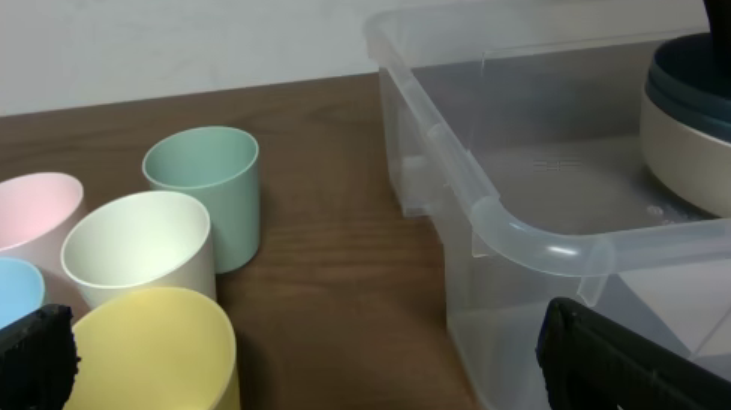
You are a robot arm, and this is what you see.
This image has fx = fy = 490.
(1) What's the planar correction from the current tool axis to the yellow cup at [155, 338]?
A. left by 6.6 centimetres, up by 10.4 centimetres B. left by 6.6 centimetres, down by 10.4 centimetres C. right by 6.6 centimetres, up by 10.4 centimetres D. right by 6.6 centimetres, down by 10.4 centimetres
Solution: B
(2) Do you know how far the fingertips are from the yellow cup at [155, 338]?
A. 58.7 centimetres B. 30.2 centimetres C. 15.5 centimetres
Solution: C
